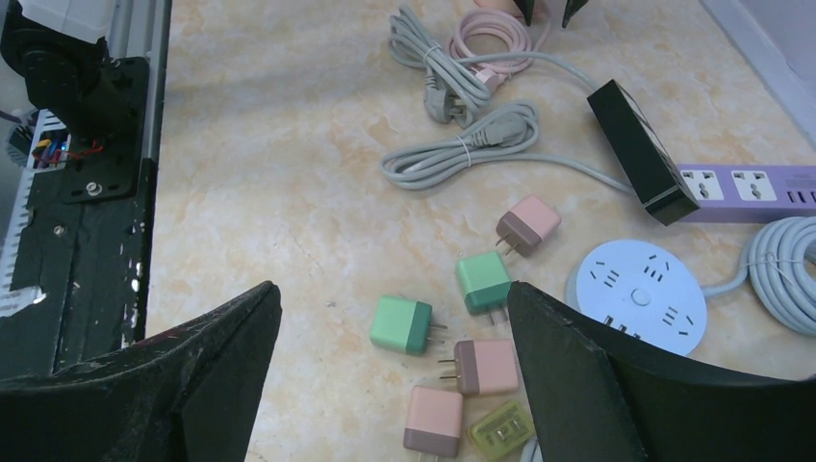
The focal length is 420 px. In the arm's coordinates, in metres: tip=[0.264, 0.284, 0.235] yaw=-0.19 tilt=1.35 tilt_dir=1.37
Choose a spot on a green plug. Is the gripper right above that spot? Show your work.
Green plug: pixel (483, 276)
Spot straight below the gripper: (394, 383)
Error right in the picture: about 0.075 m
Error up in the picture: about 0.084 m
Picture right, in the arm's axes = (cos(yaw), sin(yaw)) = (cos(-0.19), sin(-0.19)) = (0.982, -0.189)
Picture up, in the arm's axes = (-sin(yaw), cos(yaw)) = (0.189, 0.982)
Move = error right * picture right + error up * picture up = 0.075 * (0.982, -0.189) + 0.084 * (0.189, 0.982) = (0.090, 0.068) m
Goal = tip + move = (0.264, 0.284) + (0.090, 0.068) = (0.354, 0.352) m
Length of the move = sqrt(0.090^2 + 0.068^2) = 0.113 m
Lined up (within 0.02 m)? 0.113 >= 0.02, so no
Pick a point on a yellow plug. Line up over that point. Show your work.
Yellow plug: pixel (502, 430)
Spot straight below the gripper: (394, 383)
Error right in the picture: about 0.075 m
Error up in the picture: about -0.037 m
Picture right, in the arm's axes = (cos(yaw), sin(yaw)) = (cos(-0.19), sin(-0.19)) = (0.982, -0.189)
Picture up, in the arm's axes = (-sin(yaw), cos(yaw)) = (0.189, 0.982)
Move = error right * picture right + error up * picture up = 0.075 * (0.982, -0.189) + (-0.037) * (0.189, 0.982) = (0.067, -0.051) m
Goal = tip + move = (0.264, 0.284) + (0.067, -0.051) = (0.331, 0.233) m
Length of the move = sqrt(0.067^2 + (-0.051)^2) = 0.084 m
Lined up already (within 0.02 m)? 0.084 >= 0.02, so no
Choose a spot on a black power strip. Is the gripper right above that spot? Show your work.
Black power strip: pixel (664, 194)
Spot straight below the gripper: (394, 383)
Error right in the picture: about 0.229 m
Error up in the picture: about 0.143 m
Picture right, in the arm's axes = (cos(yaw), sin(yaw)) = (cos(-0.19), sin(-0.19)) = (0.982, -0.189)
Picture up, in the arm's axes = (-sin(yaw), cos(yaw)) = (0.189, 0.982)
Move = error right * picture right + error up * picture up = 0.229 * (0.982, -0.189) + 0.143 * (0.189, 0.982) = (0.252, 0.097) m
Goal = tip + move = (0.264, 0.284) + (0.252, 0.097) = (0.516, 0.381) m
Length of the move = sqrt(0.252^2 + 0.097^2) = 0.270 m
Lined up (within 0.02 m)? 0.270 >= 0.02, so no
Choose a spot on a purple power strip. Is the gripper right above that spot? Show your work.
Purple power strip: pixel (743, 192)
Spot straight below the gripper: (394, 383)
Error right in the picture: about 0.328 m
Error up in the picture: about 0.165 m
Picture right, in the arm's axes = (cos(yaw), sin(yaw)) = (cos(-0.19), sin(-0.19)) = (0.982, -0.189)
Picture up, in the arm's axes = (-sin(yaw), cos(yaw)) = (0.189, 0.982)
Move = error right * picture right + error up * picture up = 0.328 * (0.982, -0.189) + 0.165 * (0.189, 0.982) = (0.353, 0.100) m
Goal = tip + move = (0.264, 0.284) + (0.353, 0.100) = (0.617, 0.384) m
Length of the move = sqrt(0.353^2 + 0.100^2) = 0.367 m
Lined up (within 0.02 m)? 0.367 >= 0.02, so no
